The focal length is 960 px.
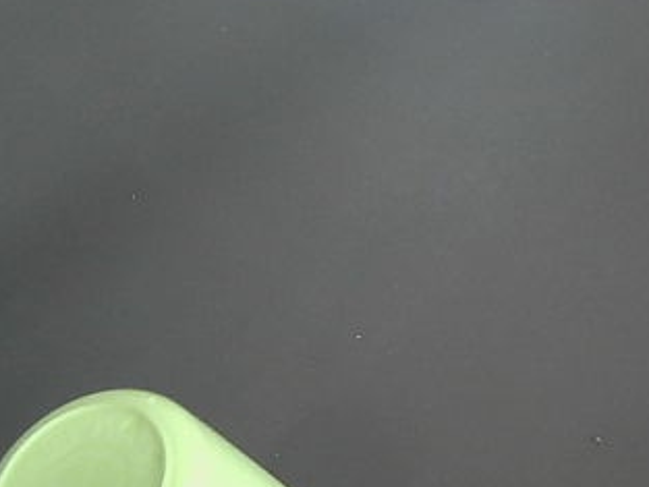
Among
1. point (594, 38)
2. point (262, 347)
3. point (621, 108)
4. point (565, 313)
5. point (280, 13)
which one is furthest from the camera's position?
point (280, 13)

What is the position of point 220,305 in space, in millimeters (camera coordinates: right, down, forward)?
(-51, 31, 486)

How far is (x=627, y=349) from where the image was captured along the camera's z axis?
1.283 ft

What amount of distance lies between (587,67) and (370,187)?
0.141m

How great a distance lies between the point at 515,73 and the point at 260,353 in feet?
0.728

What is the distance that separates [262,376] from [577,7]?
0.980 ft

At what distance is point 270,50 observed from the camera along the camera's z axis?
63.9cm

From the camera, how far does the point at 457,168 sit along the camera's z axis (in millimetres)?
502

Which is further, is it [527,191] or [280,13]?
[280,13]

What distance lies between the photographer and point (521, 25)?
574 mm

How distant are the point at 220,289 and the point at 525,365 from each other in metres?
0.169

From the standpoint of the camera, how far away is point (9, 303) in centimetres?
53.8

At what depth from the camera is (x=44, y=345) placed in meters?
0.505

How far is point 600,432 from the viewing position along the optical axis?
36.8 cm

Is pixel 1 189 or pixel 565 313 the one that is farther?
pixel 1 189

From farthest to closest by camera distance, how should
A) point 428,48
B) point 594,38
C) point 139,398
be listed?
point 428,48 > point 594,38 > point 139,398

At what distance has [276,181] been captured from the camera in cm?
54.1

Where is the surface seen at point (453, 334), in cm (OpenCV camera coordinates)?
(5.8, 4.1, 42.6)

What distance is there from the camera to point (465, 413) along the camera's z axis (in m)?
0.395

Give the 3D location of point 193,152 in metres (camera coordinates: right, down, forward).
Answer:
(-0.077, -0.054, 0.584)

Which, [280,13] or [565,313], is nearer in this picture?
[565,313]

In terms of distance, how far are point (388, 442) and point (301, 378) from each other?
58 millimetres

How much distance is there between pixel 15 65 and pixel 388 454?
47.0 centimetres
